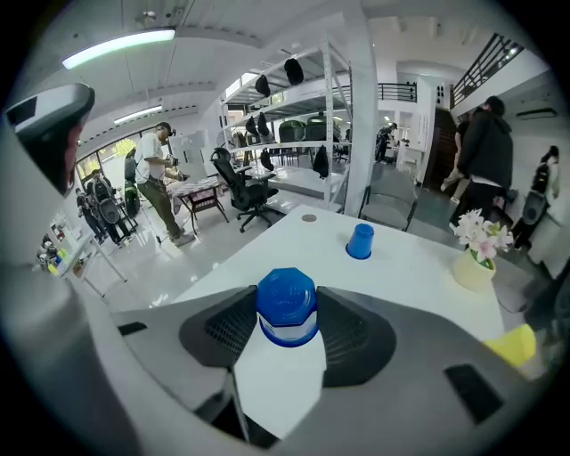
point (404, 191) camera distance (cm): 108.4
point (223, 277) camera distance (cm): 32.1
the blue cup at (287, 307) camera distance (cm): 8.8
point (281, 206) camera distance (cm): 201.1
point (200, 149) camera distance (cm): 396.8
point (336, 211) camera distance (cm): 174.2
